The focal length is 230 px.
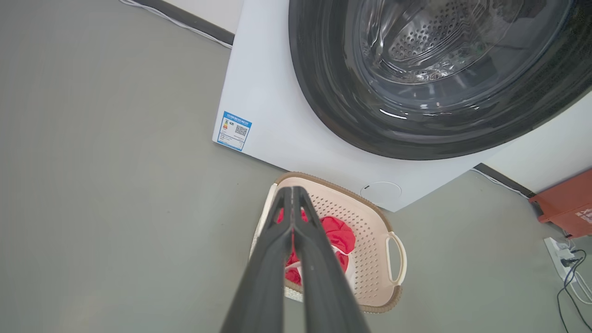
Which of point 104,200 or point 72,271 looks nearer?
point 72,271

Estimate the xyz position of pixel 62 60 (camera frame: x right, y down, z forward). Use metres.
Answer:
(-0.620, -0.267, 0.571)

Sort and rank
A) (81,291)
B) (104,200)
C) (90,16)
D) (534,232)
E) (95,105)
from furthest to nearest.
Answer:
1. (534,232)
2. (90,16)
3. (95,105)
4. (104,200)
5. (81,291)

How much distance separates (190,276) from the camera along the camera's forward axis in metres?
0.422

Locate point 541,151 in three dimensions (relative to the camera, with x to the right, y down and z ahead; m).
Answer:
(1.161, -0.042, 1.004)

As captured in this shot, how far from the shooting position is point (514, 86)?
0.360m

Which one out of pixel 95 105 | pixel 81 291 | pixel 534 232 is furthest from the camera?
pixel 534 232

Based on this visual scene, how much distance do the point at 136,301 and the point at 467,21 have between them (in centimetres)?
71.5

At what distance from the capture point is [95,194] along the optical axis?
0.436 metres

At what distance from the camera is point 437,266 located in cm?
67.5

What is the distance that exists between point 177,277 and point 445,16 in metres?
0.644

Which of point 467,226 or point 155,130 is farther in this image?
point 467,226

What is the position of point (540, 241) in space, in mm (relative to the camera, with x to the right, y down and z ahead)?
(1177, 387, 1014)

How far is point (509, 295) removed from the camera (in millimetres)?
728

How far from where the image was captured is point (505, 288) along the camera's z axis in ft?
2.425

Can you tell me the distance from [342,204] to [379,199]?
22.6 cm

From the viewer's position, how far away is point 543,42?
0.316 m

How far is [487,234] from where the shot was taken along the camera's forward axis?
0.866 meters

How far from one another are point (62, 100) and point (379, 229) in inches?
31.48

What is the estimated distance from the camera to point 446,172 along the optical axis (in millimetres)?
552

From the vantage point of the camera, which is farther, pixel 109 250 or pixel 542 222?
pixel 542 222

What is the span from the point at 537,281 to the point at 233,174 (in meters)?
1.231

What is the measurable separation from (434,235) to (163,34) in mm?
1170
